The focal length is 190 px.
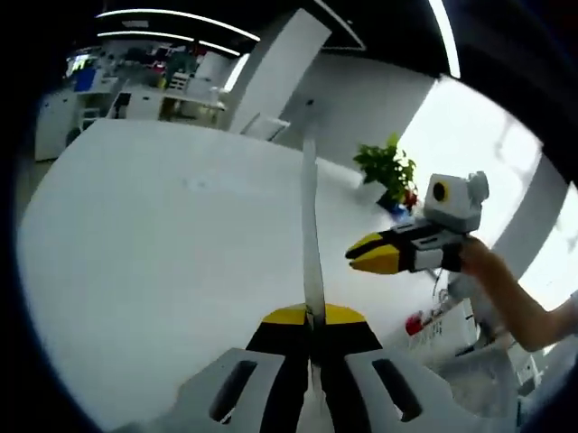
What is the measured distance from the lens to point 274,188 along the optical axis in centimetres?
54.7

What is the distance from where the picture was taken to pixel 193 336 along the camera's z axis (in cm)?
15.1

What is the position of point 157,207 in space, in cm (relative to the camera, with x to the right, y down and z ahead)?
(-26.2, -2.4, 25.8)

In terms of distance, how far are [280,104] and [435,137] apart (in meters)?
2.12

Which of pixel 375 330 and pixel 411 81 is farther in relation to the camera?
pixel 411 81

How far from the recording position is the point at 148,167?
0.32 metres

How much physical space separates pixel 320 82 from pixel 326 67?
333mm

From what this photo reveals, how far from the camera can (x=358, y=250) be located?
7.91 inches

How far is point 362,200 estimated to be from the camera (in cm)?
94.8

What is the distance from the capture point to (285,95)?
2.24 meters

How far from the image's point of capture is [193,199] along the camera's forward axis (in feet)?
1.07

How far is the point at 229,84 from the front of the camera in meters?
3.43

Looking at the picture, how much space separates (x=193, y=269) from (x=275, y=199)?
11.95 inches

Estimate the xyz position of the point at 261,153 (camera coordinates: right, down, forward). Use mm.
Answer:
(-198, -290, 768)

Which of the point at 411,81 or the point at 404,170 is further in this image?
the point at 411,81

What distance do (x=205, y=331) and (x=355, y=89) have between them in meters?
2.99

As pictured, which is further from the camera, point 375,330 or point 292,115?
point 292,115

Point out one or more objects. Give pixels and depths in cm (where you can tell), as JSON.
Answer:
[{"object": "sachet", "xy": [311, 234]}, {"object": "red cap", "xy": [414, 325]}, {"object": "white tabletop", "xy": [144, 234], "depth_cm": 20.7}]
